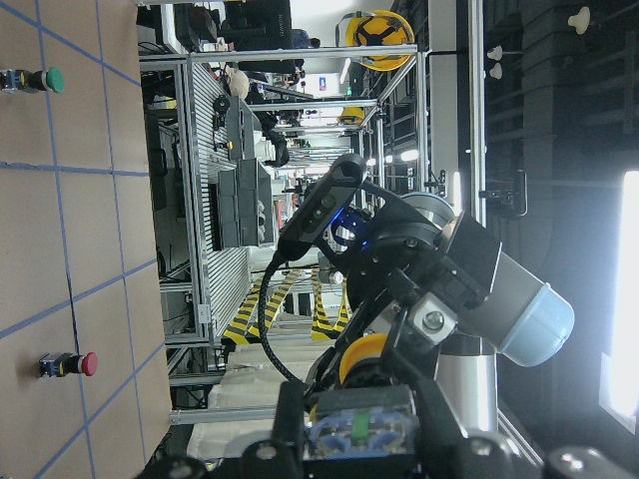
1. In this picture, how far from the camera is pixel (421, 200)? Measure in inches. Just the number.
13.8
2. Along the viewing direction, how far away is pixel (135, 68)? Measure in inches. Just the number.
47.5
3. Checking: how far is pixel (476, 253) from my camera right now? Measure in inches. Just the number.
10.3
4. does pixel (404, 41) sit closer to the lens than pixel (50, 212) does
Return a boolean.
false
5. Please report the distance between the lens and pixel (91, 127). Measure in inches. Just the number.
37.2
